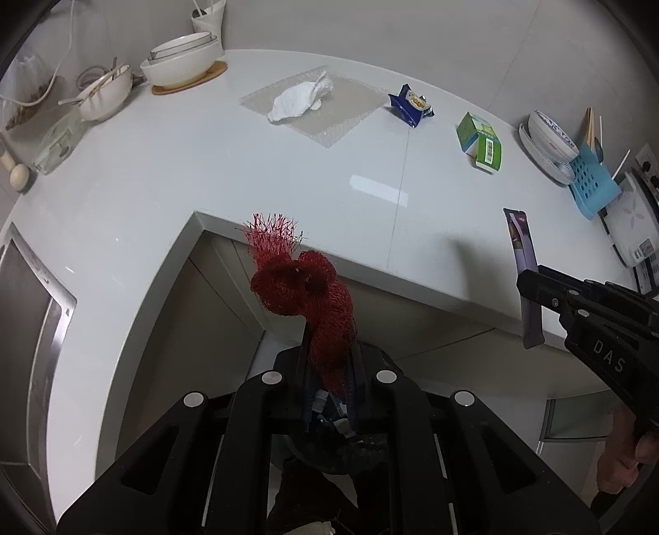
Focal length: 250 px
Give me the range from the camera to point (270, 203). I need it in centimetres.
25.0 cm
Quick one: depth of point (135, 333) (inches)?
7.4 in
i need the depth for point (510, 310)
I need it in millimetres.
227 mm
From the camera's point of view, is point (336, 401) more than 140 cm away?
no
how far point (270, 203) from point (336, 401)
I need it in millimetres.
585 mm
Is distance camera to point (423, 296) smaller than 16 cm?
no
